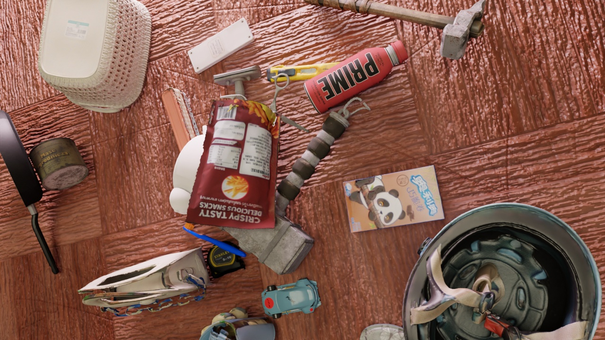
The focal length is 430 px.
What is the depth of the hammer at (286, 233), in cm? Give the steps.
Edge pixels: (370, 107), (240, 246)
Real size across the view ≈ 32.9 cm
Size in the image = √((370 - 240)² + (246 - 107)²) = 190 px
Depth = focal length · real size / size in the image = 430 · 32.9 / 190 = 74.5 cm
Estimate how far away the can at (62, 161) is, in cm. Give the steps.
Edge pixels: (48, 139), (70, 187)
Real size across the view ≈ 10.8 cm
Size in the image = √((70 - 48)² + (187 - 139)²) = 53 px
Depth = focal length · real size / size in the image = 430 · 10.8 / 53 = 87.6 cm
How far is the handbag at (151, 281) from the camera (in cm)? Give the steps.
Edge pixels: (82, 302), (207, 271)
Real size across the view ≈ 22.0 cm
Size in the image = √((207 - 82)² + (302 - 271)²) = 129 px
Depth = focal length · real size / size in the image = 430 · 22.0 / 129 = 73.3 cm
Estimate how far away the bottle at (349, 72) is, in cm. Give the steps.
Edge pixels: (309, 99), (404, 47)
Real size across the view ≈ 18.5 cm
Size in the image = √((404 - 309)² + (99 - 47)²) = 108 px
Depth = focal length · real size / size in the image = 430 · 18.5 / 108 = 73.7 cm
